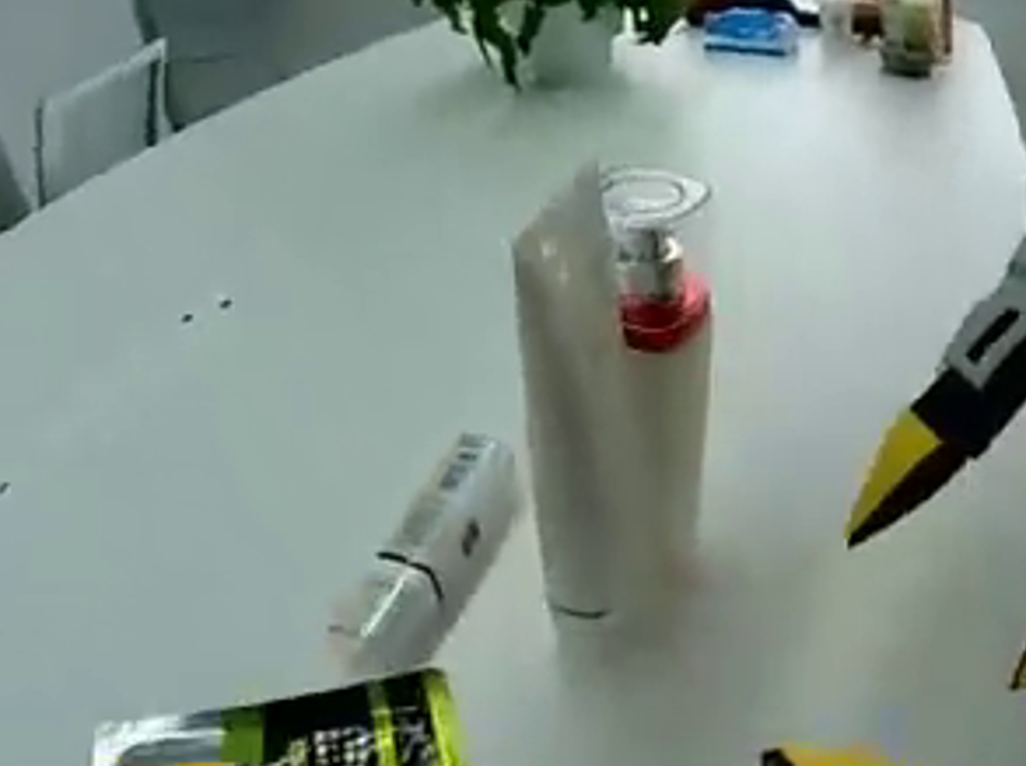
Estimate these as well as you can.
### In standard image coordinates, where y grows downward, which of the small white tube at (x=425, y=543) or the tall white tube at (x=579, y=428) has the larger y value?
The small white tube

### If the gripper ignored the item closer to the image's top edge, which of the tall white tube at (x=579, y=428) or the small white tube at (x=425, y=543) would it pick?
The small white tube

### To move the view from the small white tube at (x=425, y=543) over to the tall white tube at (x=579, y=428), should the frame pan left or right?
Right

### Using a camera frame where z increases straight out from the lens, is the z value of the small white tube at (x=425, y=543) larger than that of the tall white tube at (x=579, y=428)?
Yes

